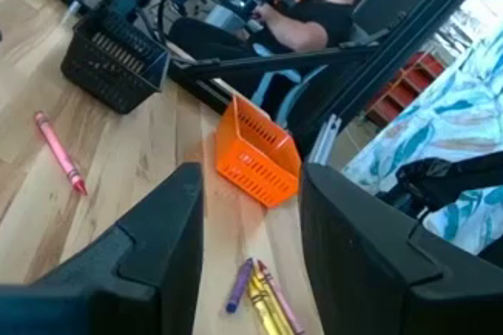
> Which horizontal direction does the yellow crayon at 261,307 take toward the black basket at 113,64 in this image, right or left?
left
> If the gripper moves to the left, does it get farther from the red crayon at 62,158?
no
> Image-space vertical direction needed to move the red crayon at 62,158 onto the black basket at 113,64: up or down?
up
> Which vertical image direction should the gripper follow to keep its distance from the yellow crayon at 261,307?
up
